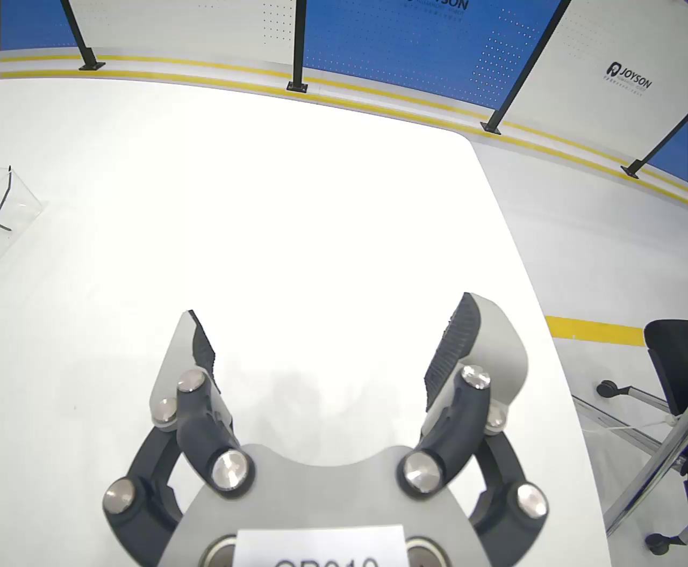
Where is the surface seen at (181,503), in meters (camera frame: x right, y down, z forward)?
(-0.083, 0.119, 0.139)

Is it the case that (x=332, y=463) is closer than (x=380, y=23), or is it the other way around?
(x=332, y=463)

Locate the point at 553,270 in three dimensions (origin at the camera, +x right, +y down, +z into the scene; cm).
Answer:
(104.7, -7.2, 119.8)

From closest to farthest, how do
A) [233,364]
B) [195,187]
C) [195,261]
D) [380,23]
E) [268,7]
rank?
[233,364] → [195,261] → [195,187] → [268,7] → [380,23]

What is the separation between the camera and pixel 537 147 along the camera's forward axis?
1.842 meters

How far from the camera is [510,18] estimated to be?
134.4 centimetres

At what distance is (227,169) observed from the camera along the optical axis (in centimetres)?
29.1

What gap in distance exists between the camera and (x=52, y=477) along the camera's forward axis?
13.5 centimetres

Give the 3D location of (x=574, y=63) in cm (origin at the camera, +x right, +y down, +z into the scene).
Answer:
(155.1, -143.8, 146.1)

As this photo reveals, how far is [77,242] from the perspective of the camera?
8.51 inches

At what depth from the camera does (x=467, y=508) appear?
156mm

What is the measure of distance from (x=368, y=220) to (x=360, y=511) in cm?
25.7

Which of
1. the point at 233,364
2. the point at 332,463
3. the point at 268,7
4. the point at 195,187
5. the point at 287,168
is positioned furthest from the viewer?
the point at 268,7

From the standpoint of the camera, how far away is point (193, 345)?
99 millimetres

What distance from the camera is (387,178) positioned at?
1.070ft

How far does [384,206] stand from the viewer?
297 mm

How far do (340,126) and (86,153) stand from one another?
31.3 cm

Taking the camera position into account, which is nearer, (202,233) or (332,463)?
(332,463)

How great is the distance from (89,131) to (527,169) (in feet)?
7.194

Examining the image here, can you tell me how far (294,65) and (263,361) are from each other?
6.456 ft

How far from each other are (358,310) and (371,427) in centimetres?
8.5

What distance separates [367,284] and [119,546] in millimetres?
225

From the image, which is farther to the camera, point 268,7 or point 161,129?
point 268,7
